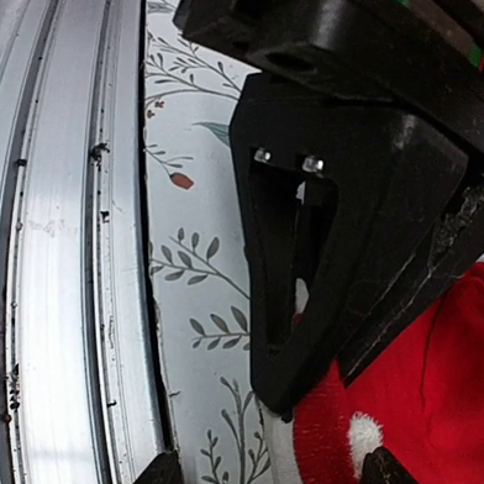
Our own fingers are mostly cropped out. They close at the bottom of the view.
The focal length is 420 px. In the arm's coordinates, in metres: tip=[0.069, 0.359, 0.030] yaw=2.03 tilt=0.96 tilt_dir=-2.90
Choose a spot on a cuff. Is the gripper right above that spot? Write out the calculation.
Cuff: at (315, 459)
Where the gripper would land: (251, 467)
Gap right in the image ≈ 0.009 m
Gap up in the image ≈ 0.002 m
Image right, in the arm's axes = (cos(yaw), sin(yaw)) = (cos(2.03), sin(2.03)) = (-0.443, 0.896)
Image up, in the arm's axes = (-sin(yaw), cos(yaw)) = (-0.896, -0.443)
Move = gap right * image right + gap up * image up = 0.009 * (-0.443, 0.896) + 0.002 * (-0.896, -0.443) = (-0.006, 0.007) m
New position = tip + move = (0.069, 0.359) + (-0.006, 0.007) = (0.063, 0.366) m
Distance to move = sqrt((-0.006)^2 + 0.007^2) = 0.009 m
Lined up (within 0.02 m)? 0.009 < 0.02, so yes
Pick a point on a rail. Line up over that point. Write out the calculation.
Rail: at (57, 269)
Where the gripper would land: (251, 467)
Gap right in the image ≈ -0.062 m
Gap up in the image ≈ 0.055 m
Image right, in the arm's axes = (cos(yaw), sin(yaw)) = (cos(2.03), sin(2.03)) = (-0.443, 0.896)
Image up, in the arm's axes = (-sin(yaw), cos(yaw)) = (-0.896, -0.443)
Move = gap right * image right + gap up * image up = -0.062 * (-0.443, 0.896) + 0.055 * (-0.896, -0.443) = (-0.022, -0.080) m
New position = tip + move = (0.069, 0.359) + (-0.022, -0.080) = (0.047, 0.279) m
Distance to move = sqrt((-0.022)^2 + (-0.080)^2) = 0.083 m
Lined up before moving (within 0.02 m)? 0.083 >= 0.02, so no
